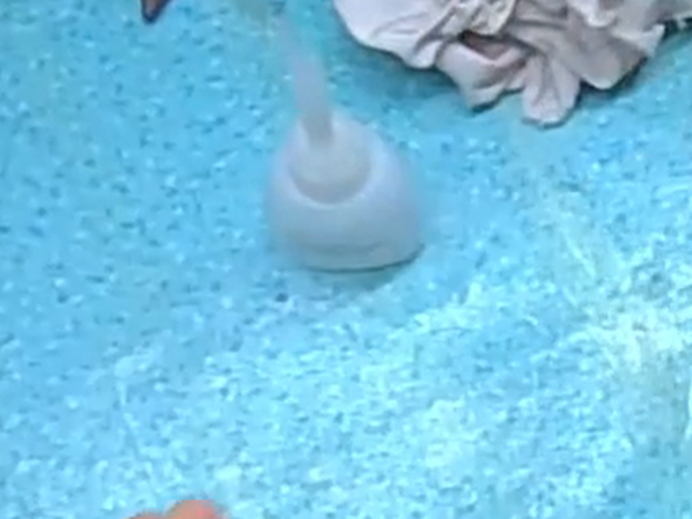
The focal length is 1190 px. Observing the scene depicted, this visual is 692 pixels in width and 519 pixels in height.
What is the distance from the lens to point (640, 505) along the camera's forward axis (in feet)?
0.885

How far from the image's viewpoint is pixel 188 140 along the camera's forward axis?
1.005 ft

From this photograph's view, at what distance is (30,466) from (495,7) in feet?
0.496

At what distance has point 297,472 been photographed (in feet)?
0.927

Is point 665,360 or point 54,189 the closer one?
point 665,360

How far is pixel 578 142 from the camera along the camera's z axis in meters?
0.295

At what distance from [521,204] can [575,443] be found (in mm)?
61

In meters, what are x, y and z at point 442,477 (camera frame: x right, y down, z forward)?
(0.023, 0.051, 0.278)

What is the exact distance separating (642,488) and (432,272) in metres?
0.073

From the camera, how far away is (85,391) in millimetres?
293

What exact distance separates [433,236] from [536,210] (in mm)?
26

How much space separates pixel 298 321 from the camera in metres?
0.292

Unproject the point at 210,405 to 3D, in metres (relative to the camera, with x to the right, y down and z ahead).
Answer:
(-0.031, 0.035, 0.289)

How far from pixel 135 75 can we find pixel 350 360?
3.59 inches

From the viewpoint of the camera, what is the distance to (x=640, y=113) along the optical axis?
0.969 ft

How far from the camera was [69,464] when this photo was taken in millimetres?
289

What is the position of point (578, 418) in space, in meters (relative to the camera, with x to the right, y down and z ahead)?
(0.056, 0.038, 0.277)

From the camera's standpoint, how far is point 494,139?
29.8 centimetres

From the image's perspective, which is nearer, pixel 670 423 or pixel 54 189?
pixel 670 423

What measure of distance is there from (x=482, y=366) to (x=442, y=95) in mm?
70
